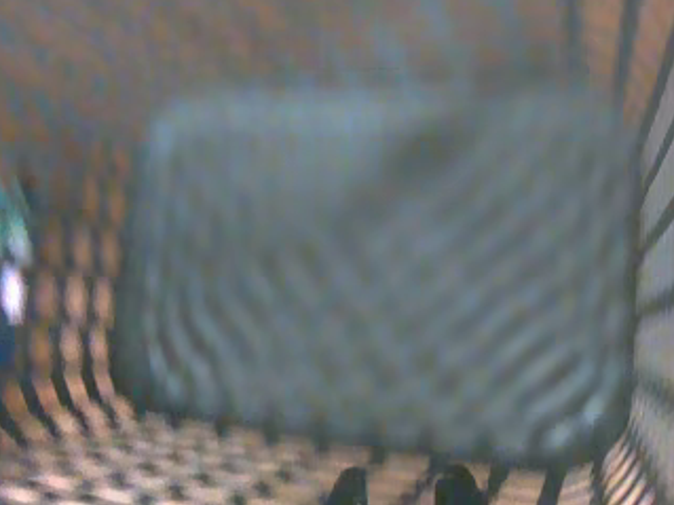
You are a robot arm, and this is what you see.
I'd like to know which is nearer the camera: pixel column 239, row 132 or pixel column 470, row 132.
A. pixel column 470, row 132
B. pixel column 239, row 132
A.
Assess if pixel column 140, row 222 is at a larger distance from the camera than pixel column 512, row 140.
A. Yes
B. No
A.
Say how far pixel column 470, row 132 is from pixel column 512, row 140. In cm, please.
2.8 cm
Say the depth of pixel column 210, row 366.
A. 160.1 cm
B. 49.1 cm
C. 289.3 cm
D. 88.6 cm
B.
